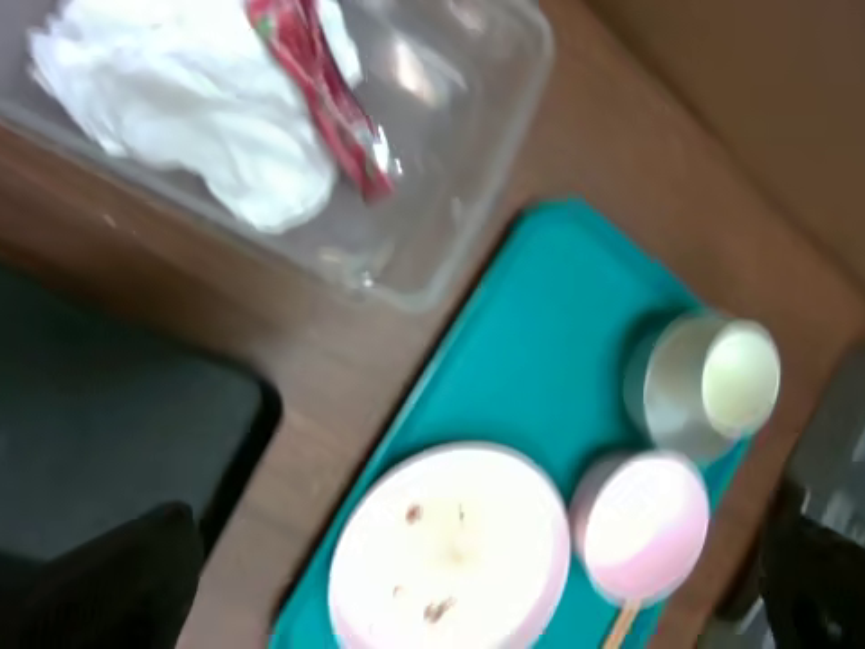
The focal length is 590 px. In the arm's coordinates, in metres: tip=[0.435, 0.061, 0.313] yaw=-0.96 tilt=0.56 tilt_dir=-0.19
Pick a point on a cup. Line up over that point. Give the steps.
Cup: at (703, 368)
Going straight down, the gripper lands at: (280, 342)
Gap right in the picture ≈ 0.274 m
Gap up in the picture ≈ -0.017 m
Picture right, in the arm's axes = (cos(yaw), sin(yaw)) = (cos(-0.96), sin(-0.96)) = (0.574, -0.819)
Picture up, in the arm's axes = (-sin(yaw), cos(yaw)) = (0.819, 0.574)
Move = gap right * picture right + gap up * picture up = 0.274 * (0.574, -0.819) + (-0.017) * (0.819, 0.574) = (0.143, -0.234) m
Target = tip + move = (0.435, 0.061) + (0.143, -0.234) = (0.578, -0.173) m
Distance to move = sqrt(0.143^2 + (-0.234)^2) = 0.274 m
Lined up before moving (within 0.02 m)? 0.274 >= 0.02, so no
